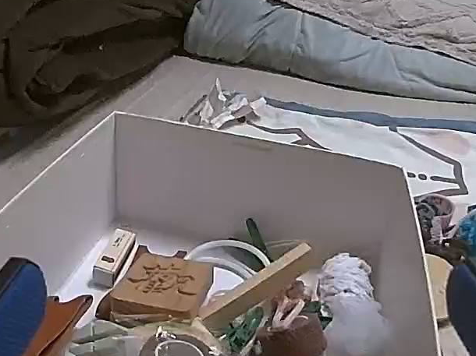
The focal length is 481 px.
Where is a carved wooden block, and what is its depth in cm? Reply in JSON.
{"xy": [162, 281], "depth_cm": 35.1}
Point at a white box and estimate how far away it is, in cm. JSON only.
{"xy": [262, 165], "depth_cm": 41.2}
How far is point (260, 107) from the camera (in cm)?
74.1
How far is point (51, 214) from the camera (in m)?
0.333
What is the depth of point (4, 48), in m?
0.509
